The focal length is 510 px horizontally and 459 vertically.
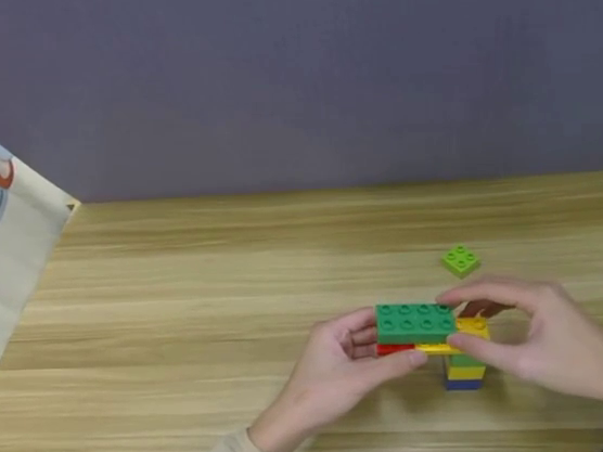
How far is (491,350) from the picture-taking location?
1.256 ft

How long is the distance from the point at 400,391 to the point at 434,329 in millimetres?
150

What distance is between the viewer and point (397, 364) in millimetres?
416

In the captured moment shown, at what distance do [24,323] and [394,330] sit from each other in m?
0.488

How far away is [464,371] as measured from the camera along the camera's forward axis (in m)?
0.472

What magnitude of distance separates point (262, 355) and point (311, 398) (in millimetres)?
188

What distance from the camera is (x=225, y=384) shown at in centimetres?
56.9

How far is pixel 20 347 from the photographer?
63.9 cm

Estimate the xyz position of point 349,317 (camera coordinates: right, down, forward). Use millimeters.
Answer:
(42, 89, 448)

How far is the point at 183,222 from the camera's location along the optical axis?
725 mm

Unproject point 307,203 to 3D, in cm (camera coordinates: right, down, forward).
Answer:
(1.0, -3.5, 70.4)

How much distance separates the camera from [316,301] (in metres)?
0.611

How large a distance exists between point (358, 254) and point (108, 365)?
32.3 cm

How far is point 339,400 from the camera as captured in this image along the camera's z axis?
40.3 centimetres

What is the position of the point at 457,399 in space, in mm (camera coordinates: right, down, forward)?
(157, 194, 514)

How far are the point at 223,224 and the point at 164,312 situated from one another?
153 millimetres

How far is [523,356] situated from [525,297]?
0.160 ft

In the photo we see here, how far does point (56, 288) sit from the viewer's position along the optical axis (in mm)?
691
